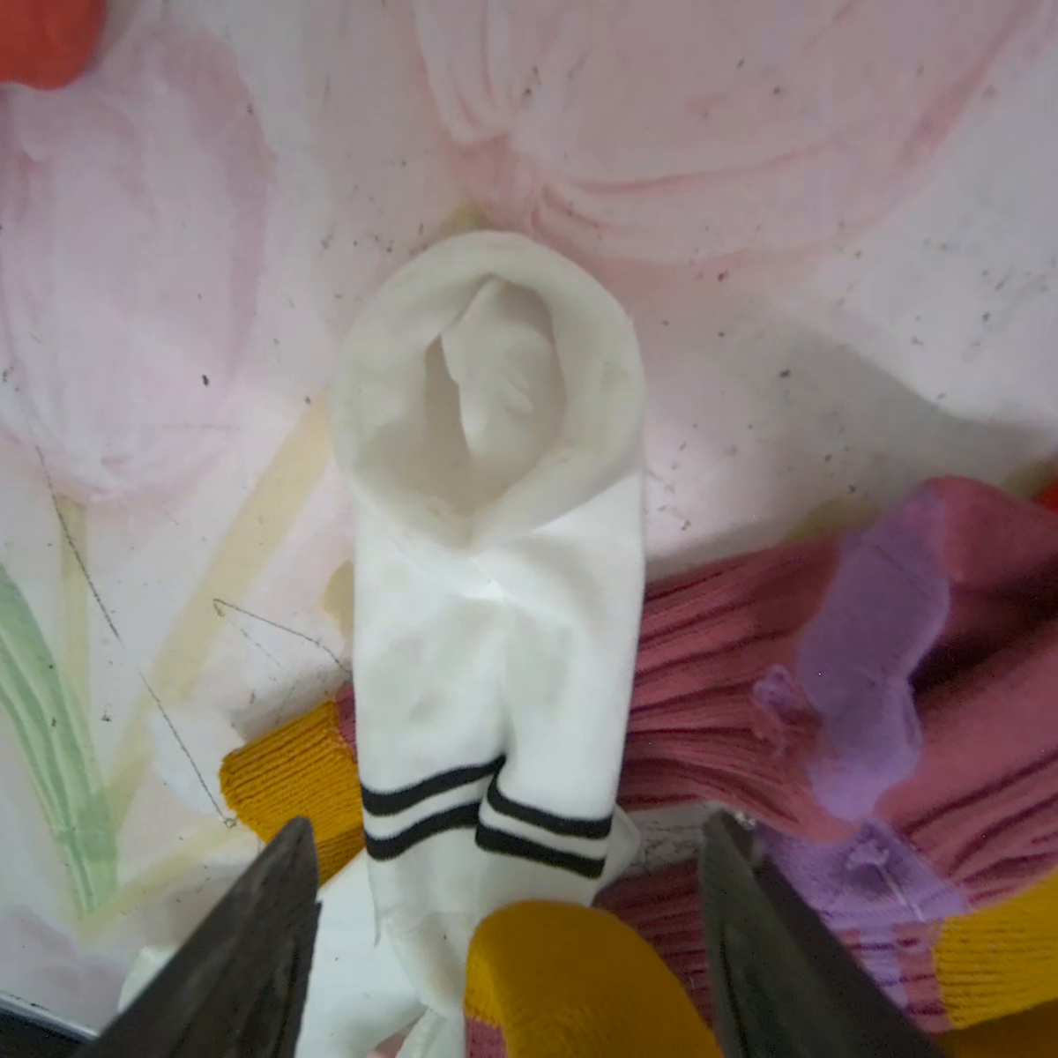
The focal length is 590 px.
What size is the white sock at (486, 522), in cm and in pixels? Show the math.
True size: about 14.2 cm
Opposite edges: (485, 233), (489, 913)
Size in the image = sqrt((489 - 485)^2 + (913 - 233)^2) = 680 px
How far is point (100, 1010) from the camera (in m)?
0.232
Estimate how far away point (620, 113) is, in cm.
11.2
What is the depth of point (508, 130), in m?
0.114
